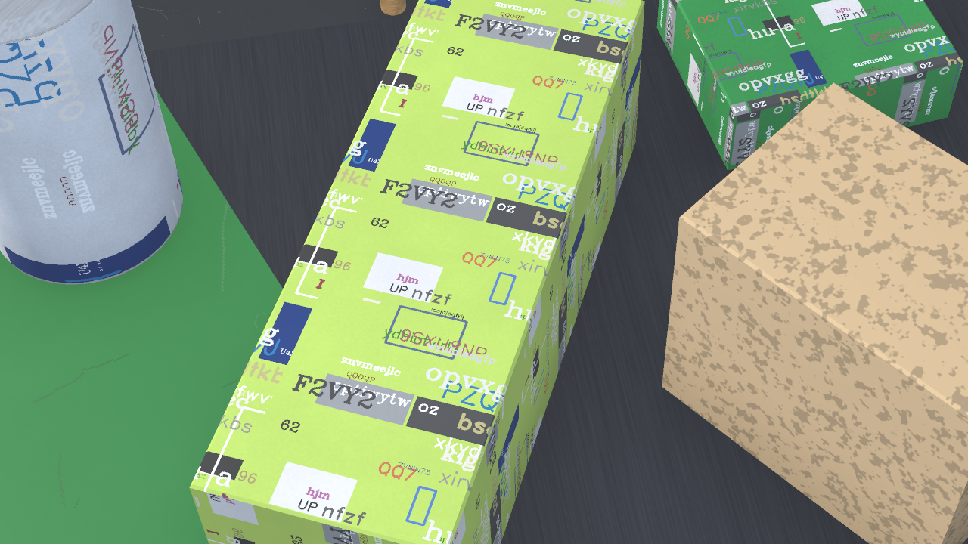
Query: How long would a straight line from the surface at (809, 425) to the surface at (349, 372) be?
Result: I'd say 13.4 cm.
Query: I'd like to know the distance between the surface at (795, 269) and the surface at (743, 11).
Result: Roughly 16.9 cm.
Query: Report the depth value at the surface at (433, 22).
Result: I'd say 53.0 cm.
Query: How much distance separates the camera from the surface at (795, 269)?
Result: 44.6 cm from the camera.
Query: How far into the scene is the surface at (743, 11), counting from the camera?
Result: 58.7 cm or so.
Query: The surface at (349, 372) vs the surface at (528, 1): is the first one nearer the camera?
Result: yes
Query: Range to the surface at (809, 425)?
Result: Maybe 47.5 cm.
